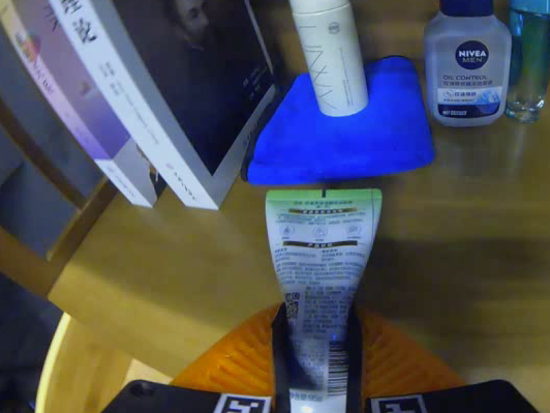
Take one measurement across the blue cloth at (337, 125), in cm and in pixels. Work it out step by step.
True span: about 13.0 cm
Opposite edges: (256, 141), (423, 109)
Span in the image = sqrt((423 - 256)^2 + (141 - 109)^2) = 170 px
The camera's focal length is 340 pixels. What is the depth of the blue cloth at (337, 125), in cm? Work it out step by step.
Distance = focal length * true span / span in the image = 340 * 13.0 / 170 = 26.0 cm
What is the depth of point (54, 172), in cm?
22.5
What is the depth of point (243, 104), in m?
0.274
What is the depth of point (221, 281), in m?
0.199
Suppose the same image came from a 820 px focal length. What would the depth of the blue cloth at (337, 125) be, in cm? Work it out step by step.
Distance = focal length * true span / span in the image = 820 * 13.0 / 170 = 62.7 cm
